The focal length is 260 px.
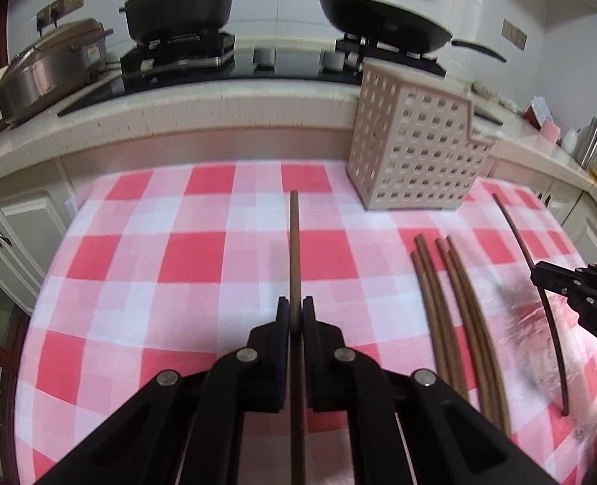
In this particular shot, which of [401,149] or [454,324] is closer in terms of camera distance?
[454,324]

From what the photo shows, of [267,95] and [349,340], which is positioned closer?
[349,340]

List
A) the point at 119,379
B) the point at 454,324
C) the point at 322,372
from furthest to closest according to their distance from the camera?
the point at 454,324 → the point at 119,379 → the point at 322,372

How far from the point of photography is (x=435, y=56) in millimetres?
667

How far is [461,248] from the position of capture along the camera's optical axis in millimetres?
244

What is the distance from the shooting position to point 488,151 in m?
0.221

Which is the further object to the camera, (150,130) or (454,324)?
(150,130)

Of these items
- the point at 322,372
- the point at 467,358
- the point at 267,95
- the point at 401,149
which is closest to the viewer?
the point at 322,372

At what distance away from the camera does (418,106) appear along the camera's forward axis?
180mm

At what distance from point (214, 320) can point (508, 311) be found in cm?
27.3

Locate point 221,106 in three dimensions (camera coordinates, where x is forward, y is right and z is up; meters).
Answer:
(0.240, -0.082, 0.145)

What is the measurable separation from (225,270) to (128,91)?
31.2 cm

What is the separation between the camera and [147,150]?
278 mm

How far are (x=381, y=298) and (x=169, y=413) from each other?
0.585 ft

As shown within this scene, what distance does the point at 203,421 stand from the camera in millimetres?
47

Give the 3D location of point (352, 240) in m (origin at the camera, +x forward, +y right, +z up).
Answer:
(0.239, 0.051, 0.002)

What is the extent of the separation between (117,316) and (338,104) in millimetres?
296

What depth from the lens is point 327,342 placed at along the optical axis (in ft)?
0.282

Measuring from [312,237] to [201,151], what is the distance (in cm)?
18.5

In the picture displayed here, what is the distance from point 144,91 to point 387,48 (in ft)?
1.508

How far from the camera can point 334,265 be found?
21.7 centimetres

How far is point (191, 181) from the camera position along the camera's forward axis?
284 millimetres

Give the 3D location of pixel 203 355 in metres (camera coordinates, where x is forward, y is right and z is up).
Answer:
(0.155, -0.064, -0.076)
